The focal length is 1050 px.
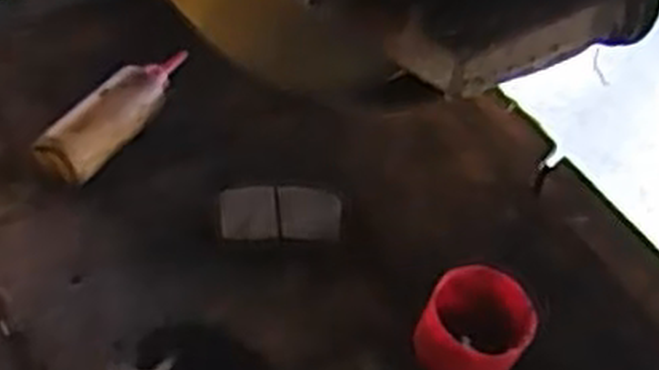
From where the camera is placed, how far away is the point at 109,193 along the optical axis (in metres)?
0.705

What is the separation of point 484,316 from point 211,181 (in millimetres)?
211

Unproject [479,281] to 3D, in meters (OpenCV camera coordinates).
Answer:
(0.091, 0.059, 0.643)

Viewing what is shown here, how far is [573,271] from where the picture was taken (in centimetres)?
70.0

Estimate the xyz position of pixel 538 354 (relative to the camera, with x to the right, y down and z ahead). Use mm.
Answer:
(138, 113, 696)

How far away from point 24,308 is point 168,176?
13.7cm

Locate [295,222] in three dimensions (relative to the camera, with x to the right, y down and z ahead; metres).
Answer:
(-0.023, 0.025, 0.705)

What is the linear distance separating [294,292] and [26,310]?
17.1 centimetres

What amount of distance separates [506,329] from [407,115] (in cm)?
19.3

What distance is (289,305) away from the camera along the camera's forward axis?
67.5cm

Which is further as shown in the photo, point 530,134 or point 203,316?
point 530,134

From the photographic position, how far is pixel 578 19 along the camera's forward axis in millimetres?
273

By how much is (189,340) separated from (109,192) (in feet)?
0.412

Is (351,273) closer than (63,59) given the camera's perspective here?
Yes

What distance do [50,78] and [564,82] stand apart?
132.8 centimetres

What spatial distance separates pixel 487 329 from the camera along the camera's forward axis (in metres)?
0.627

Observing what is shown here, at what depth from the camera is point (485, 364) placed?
2.044ft

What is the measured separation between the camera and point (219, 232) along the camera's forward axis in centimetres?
69.8

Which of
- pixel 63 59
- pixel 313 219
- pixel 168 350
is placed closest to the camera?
pixel 168 350

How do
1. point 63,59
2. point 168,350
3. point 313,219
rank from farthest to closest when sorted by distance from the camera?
point 63,59
point 313,219
point 168,350

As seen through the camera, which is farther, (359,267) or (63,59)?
(63,59)

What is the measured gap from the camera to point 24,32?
77.9 cm

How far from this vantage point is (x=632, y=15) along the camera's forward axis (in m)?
0.287
